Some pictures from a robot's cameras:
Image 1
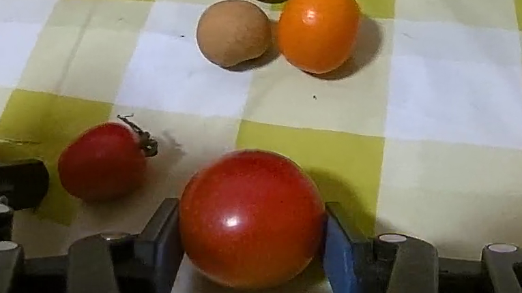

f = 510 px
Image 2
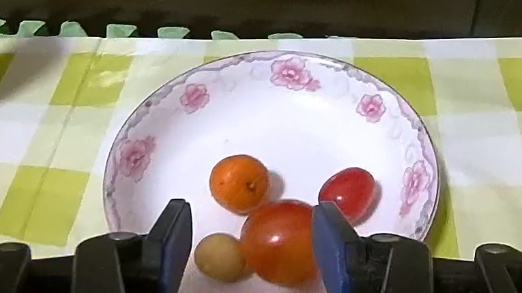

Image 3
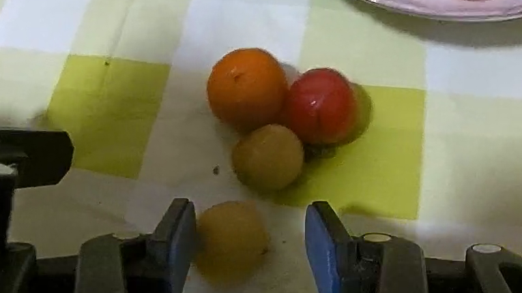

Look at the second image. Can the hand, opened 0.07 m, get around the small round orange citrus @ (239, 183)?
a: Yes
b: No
a
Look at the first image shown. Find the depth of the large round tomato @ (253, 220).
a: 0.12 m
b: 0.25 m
a
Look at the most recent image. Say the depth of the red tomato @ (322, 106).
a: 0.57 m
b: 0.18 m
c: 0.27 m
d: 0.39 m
b
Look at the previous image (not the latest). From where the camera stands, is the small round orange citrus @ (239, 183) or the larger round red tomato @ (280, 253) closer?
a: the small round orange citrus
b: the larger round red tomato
b
